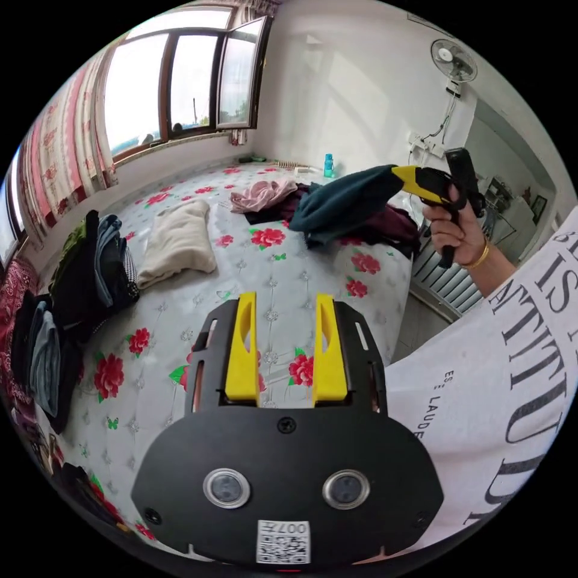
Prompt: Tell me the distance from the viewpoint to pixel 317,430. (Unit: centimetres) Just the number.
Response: 4.4

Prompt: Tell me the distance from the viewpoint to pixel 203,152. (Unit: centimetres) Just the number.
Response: 115.6

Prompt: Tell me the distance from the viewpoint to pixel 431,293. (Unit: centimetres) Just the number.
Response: 141.2

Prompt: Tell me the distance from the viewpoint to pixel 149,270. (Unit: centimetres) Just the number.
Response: 41.6

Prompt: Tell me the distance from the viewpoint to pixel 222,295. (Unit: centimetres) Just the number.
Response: 45.6

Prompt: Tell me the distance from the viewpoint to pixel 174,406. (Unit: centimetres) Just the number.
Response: 26.6

